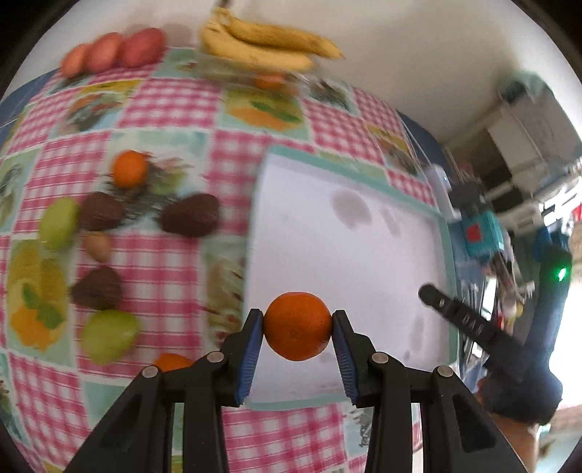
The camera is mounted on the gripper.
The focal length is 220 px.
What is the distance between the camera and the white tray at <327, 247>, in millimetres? Around 222 millimetres.
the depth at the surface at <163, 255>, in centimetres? The surface at <163, 255> sits about 16.2 centimetres away.
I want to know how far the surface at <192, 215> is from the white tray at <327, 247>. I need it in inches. About 5.2 inches apart.
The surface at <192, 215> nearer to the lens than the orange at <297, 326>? Nope
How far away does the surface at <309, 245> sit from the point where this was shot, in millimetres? The surface at <309, 245> sits about 214 millimetres away.
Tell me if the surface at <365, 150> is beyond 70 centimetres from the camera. Nope
